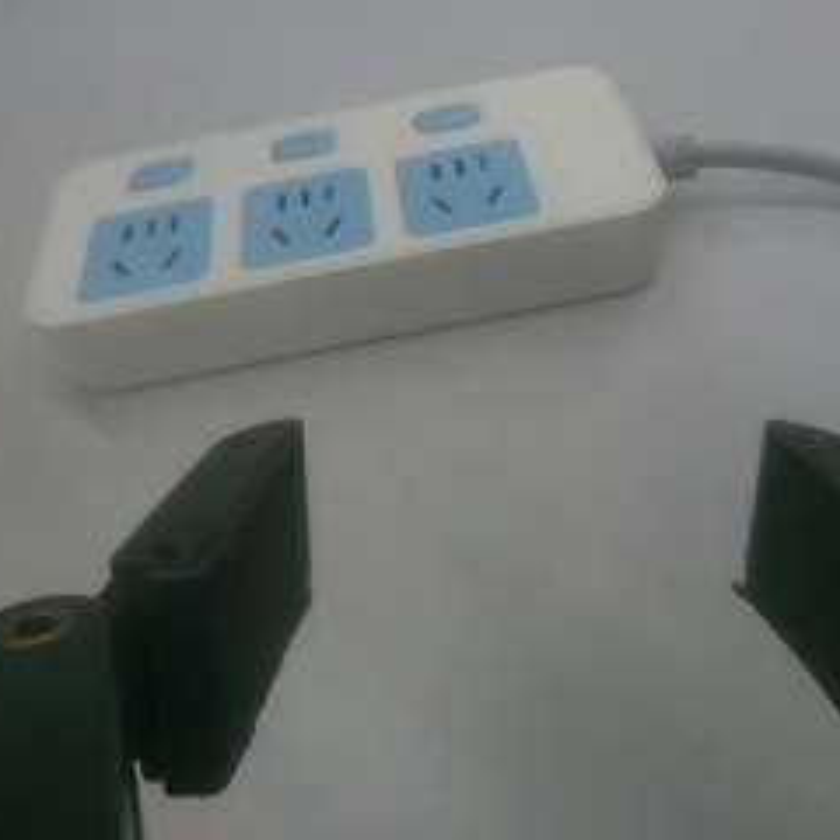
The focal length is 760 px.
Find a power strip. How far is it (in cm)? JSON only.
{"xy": [425, 211], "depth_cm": 19.5}
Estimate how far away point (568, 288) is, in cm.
20.5
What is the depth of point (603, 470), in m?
0.180
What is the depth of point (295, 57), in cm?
30.5
